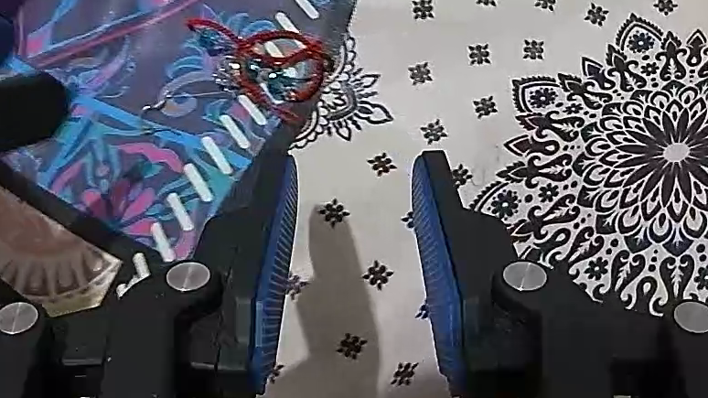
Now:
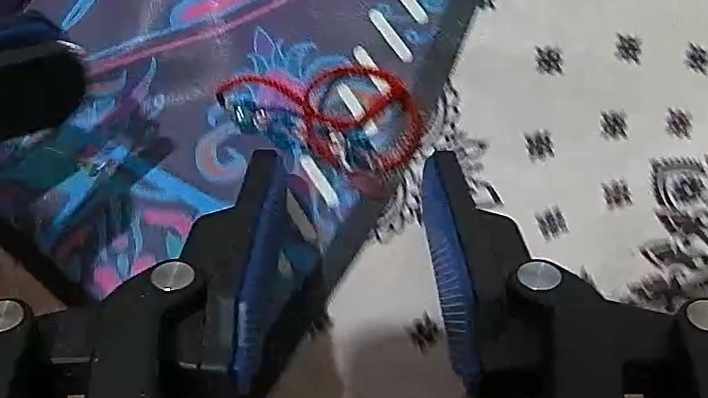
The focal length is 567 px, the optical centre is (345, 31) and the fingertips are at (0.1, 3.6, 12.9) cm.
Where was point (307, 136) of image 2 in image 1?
[241, 79]
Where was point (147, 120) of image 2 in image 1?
[122, 81]
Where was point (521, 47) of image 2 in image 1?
[401, 1]
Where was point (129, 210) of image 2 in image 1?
[109, 147]
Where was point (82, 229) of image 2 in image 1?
[73, 165]
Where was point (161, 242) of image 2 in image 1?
[133, 165]
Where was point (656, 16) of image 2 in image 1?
out of view
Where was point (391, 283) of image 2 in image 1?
[308, 178]
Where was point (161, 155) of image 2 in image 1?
[132, 104]
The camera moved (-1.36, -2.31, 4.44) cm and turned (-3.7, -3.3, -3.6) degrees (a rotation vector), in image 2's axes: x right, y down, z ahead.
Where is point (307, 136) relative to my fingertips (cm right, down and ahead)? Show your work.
Same point in image 1: (241, 79)
Lens distortion: small
Without the rotation = (241, 79) rotated by (3.7, 3.3, 3.6) degrees = (273, 37)
Disparity in y = 37 - 136 = -99 px
Pixels from centre = 37 - 31 = 6 px
Depth = (focal length * move down - pixels from centre * move ahead) / disparity = (567 * (-2.31) - 6 * 4.44) / (-99) = (-1309.77 - 26.64) / (-99) = -1336.41 / (-99) = 13.5 cm
Right of the camera = (x - centre x) * depth / focal length = (307 - 345) * 13.5 / 567 = -0.9 cm
Down from the camera = (y - centre y) * depth / focal length = (136 - 31) * 13.5 / 567 = 2.5 cm
Offset = (right, down, depth) - fingertips = (-0.9, 2.5, 13.5) - (0.1, 3.6, 12.9) = (-1.0, -1.1, 0.6) cm
Between the fingers? maybe
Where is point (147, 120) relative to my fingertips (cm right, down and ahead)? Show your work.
Same point in image 1: (122, 81)
Lens distortion: small
Without the rotation = (122, 81) rotated by (3.7, 3.3, 3.6) degrees = (158, 31)
Disparity in y = 31 - 120 = -89 px
Pixels from centre = 31 - 31 = 0 px
Depth = (focal length * move down - pixels from centre * move ahead) / disparity = (567 * (-2.31) - 0 * 4.44) / (-89) = (-1309.77 - 0) / (-89) = -1309.77 / (-89) = 14.7 cm
Right of the camera ~ -5.4 cm
Down from the camera ~ 2.4 cm
Offset = (right, down, depth) - fingertips = (-5.4, 2.4, 14.7) - (0.1, 3.6, 12.9) = (-5.5, -1.2, 1.8) cm
Between the fingers? no
